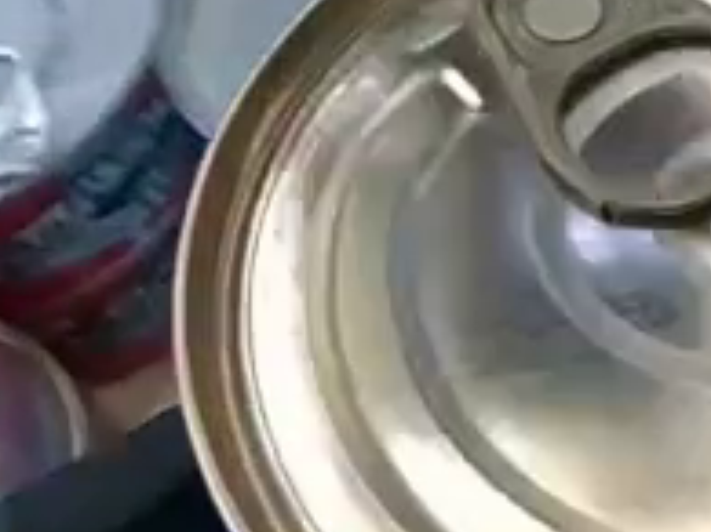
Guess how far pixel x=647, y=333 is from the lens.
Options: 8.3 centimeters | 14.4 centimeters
8.3 centimeters
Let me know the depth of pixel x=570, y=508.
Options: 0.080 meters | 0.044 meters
0.080 meters
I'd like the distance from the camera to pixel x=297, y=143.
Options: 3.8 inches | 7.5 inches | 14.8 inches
3.8 inches
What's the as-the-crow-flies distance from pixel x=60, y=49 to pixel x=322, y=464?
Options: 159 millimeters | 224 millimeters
159 millimeters
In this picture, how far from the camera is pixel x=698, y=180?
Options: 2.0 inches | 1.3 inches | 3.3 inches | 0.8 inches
3.3 inches
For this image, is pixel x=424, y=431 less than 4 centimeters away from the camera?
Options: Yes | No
No
